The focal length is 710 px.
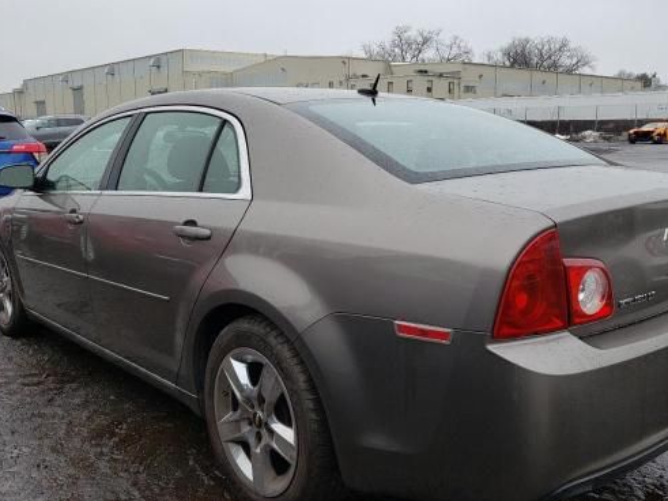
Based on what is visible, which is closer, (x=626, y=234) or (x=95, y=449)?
(x=626, y=234)

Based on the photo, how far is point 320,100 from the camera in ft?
9.61

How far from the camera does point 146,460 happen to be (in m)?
3.00

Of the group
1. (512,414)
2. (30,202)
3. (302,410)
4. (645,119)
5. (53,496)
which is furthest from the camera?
(645,119)

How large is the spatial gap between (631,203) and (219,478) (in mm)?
1865

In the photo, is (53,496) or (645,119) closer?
(53,496)

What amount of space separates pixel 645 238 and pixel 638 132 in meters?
40.1

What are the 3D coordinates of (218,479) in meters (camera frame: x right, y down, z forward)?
(-0.46, 0.91, 2.82)

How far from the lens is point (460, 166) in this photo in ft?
8.12

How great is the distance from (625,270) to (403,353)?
70 centimetres

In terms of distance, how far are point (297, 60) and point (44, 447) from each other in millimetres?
58695

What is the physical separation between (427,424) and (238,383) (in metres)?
0.83

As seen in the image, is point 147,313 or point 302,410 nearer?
point 302,410

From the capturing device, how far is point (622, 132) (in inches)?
1874

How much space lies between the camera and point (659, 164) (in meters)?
21.8

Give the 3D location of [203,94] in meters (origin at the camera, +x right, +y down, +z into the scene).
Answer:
(-0.57, -0.68, 3.14)

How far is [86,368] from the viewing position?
413 cm

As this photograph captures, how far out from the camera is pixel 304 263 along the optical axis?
2273 millimetres

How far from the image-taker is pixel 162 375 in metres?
3.01

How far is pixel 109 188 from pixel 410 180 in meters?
1.75

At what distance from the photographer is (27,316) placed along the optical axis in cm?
448

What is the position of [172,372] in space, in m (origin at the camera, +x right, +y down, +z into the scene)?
(-0.66, 0.50, 2.93)

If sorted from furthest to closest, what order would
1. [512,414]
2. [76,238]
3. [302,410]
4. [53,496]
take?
[76,238] → [53,496] → [302,410] → [512,414]
